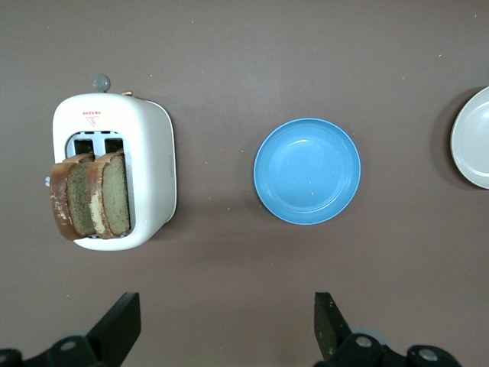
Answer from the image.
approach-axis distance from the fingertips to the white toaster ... 24.1 centimeters
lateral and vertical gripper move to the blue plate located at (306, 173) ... right by 12.3 centimeters, then up by 5.1 centimeters
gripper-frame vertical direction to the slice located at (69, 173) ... up
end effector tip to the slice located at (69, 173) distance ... 28.6 centimeters
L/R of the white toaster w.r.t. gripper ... left
